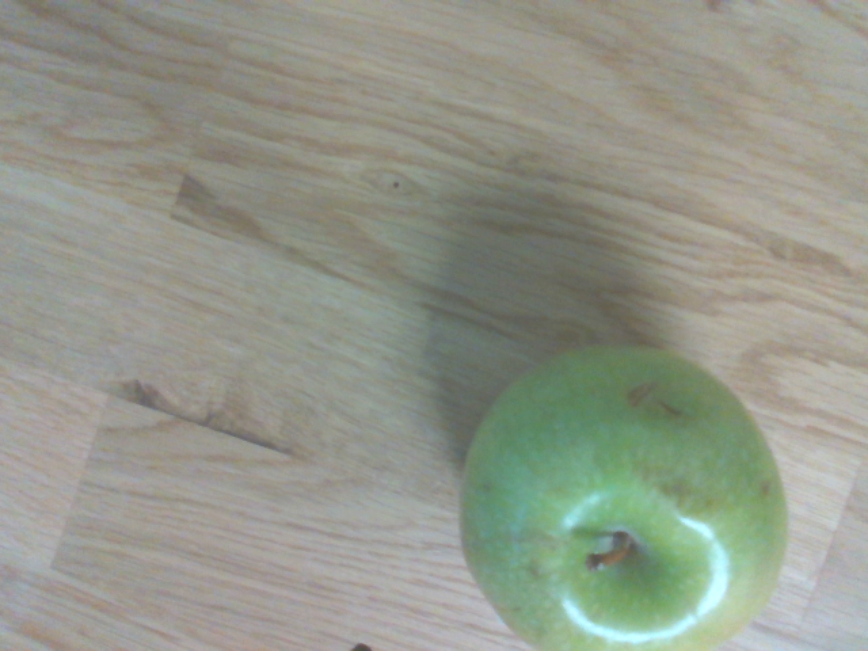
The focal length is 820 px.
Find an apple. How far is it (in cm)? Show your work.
Pixel: (625, 505)
Edges: (461, 499), (784, 499)
Size in pixels = 784 - 461 = 323 px
Real size: about 6.9 cm
Depth = focal length * real size / size in pixels = 820 * 6.9 / 323 = 17.5 cm
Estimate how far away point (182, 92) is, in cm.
22.2
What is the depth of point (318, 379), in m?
0.23
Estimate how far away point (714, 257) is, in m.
0.22
